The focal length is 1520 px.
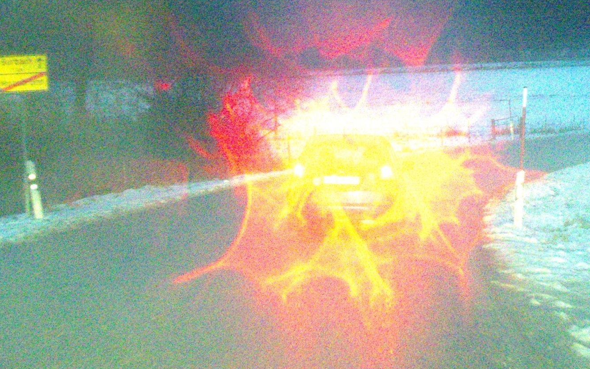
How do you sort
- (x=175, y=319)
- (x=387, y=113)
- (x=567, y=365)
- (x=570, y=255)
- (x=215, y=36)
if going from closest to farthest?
(x=567, y=365) → (x=175, y=319) → (x=570, y=255) → (x=387, y=113) → (x=215, y=36)

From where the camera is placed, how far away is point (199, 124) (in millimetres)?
43023

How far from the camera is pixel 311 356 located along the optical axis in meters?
10.7

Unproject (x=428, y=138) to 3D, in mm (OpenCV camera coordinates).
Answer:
(1892, -644, 21498)

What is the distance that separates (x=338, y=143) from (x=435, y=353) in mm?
10862

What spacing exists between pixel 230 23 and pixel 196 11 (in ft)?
7.53

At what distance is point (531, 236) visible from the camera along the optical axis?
23531 mm

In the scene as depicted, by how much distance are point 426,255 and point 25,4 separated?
29.8 feet

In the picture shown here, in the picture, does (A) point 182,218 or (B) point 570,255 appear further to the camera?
(A) point 182,218

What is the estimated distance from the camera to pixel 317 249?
2155 cm

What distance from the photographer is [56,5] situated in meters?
24.7

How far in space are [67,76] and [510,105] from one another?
7177mm

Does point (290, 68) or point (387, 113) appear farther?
point (290, 68)

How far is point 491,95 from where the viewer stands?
78.5 feet

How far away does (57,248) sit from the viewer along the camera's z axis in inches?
979

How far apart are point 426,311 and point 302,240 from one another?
314 inches

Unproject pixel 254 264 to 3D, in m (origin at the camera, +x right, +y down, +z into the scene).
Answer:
(-0.48, 0.93, 17.76)

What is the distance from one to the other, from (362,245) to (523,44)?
477 cm

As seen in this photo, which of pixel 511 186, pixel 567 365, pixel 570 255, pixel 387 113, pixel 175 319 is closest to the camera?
pixel 567 365

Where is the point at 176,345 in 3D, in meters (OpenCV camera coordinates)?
(-0.87, 1.18, 11.22)

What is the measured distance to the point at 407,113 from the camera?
2152cm

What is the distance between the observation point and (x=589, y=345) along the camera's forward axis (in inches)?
471

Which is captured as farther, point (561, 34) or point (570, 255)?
point (561, 34)
